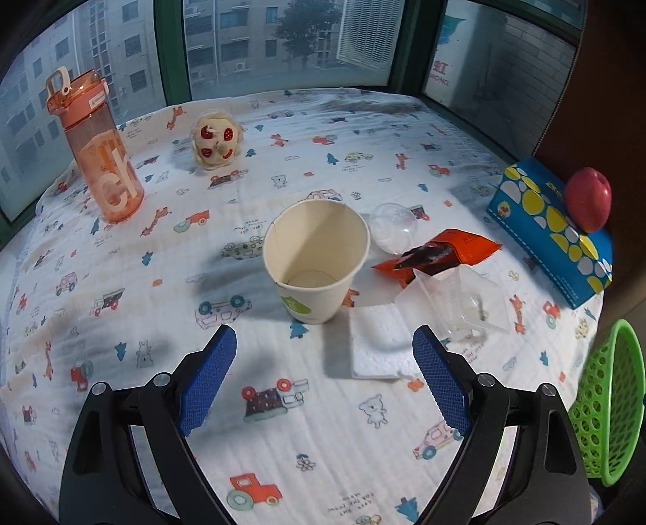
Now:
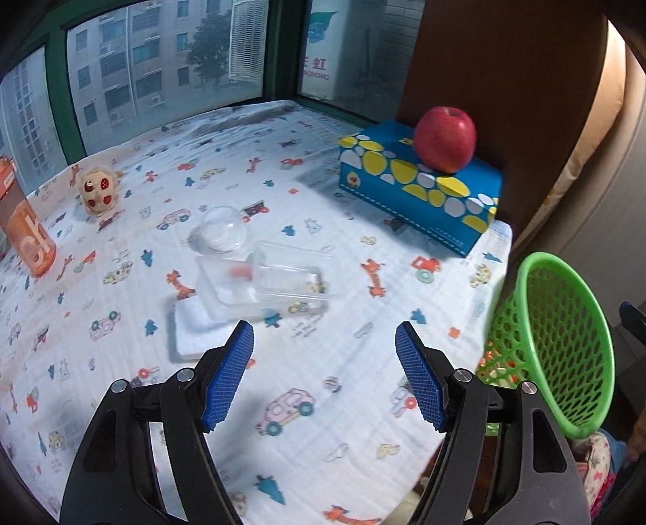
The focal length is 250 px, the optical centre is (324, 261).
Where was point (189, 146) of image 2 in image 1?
[320, 119]
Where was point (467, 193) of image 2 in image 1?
[597, 256]
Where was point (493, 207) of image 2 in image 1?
[610, 274]
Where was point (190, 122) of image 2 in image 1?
[317, 94]
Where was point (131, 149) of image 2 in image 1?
[247, 105]
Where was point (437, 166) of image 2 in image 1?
[580, 224]
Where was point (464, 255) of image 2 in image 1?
[574, 308]
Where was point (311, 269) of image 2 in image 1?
[475, 296]
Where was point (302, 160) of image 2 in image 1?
[448, 171]
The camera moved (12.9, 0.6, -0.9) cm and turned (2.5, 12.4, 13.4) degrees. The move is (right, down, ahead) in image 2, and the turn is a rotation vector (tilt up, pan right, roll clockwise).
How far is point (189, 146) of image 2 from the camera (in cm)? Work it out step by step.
Same point in image 1: (320, 119)
Lens distortion: too large to triangulate
Estimated depth ≈ 44.7 cm
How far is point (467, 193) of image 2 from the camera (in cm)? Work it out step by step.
Same point in image 1: (597, 256)
Lens distortion: too large to triangulate
Estimated depth ≈ 25.1 cm
